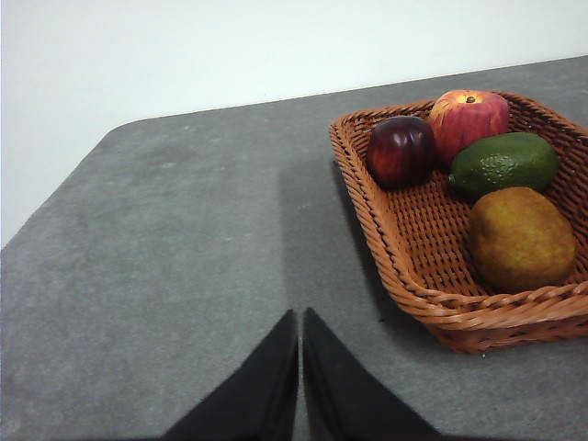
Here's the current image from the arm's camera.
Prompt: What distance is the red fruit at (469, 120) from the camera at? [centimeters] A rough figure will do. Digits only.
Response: 36

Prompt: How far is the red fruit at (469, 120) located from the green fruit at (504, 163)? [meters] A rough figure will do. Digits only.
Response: 0.06

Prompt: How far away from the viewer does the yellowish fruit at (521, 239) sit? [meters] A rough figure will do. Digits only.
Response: 0.24

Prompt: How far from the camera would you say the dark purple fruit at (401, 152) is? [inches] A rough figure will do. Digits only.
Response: 14

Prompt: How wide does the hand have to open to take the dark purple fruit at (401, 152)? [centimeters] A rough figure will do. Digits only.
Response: 6

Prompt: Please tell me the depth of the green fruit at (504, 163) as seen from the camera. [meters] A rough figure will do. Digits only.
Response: 0.32

